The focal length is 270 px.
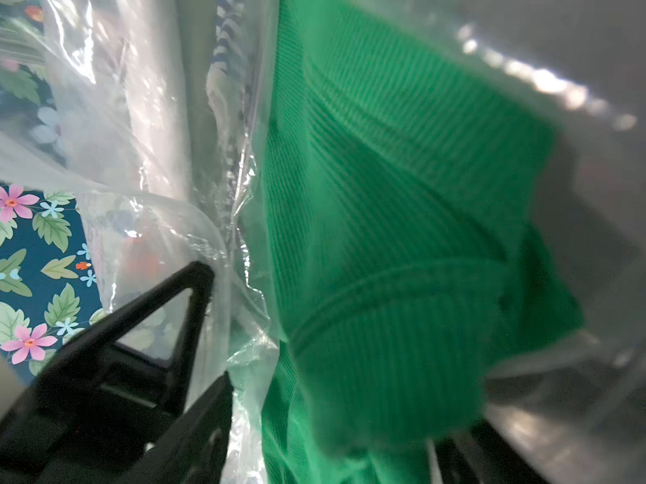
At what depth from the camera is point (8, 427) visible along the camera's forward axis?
4.11 inches

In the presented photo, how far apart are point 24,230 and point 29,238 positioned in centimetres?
1.5

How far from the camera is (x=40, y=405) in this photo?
11.1 cm

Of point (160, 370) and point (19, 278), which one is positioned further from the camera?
point (19, 278)

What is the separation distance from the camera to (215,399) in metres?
0.090

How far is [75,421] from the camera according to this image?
0.117 m

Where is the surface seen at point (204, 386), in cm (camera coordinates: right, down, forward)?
(-8.1, 9.1, 18.4)

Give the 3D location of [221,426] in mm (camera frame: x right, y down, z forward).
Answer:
(-35, 59, 93)

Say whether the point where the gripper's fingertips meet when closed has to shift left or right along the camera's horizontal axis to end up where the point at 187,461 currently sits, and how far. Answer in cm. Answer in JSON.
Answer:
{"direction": "left", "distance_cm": 3.7}

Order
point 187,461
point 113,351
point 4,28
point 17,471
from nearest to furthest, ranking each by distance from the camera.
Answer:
point 187,461, point 17,471, point 113,351, point 4,28

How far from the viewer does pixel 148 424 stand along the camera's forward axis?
137 mm

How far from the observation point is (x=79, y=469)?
0.113 meters

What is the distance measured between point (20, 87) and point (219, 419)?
2.464ft

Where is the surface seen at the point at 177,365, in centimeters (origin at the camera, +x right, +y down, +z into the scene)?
(-8.1, 6.4, 15.0)

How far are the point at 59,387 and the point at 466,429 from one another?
161mm

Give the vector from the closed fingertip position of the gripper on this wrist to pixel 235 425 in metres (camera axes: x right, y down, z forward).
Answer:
(-0.065, 0.080, 0.110)

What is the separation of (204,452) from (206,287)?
0.095m

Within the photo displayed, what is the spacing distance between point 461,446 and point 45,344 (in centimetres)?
75.9

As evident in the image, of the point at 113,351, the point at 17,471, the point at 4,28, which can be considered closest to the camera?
the point at 17,471

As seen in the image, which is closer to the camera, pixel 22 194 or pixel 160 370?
pixel 160 370

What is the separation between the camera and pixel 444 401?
2.50 inches

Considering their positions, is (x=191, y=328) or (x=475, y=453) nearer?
(x=475, y=453)

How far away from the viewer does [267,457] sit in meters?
0.166

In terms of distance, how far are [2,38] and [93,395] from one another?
699 mm

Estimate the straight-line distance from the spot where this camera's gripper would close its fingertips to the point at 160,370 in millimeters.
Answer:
103

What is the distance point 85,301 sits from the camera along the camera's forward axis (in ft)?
1.847

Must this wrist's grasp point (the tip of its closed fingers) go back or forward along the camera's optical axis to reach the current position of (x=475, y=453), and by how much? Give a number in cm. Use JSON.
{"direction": "back", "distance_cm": 3.1}
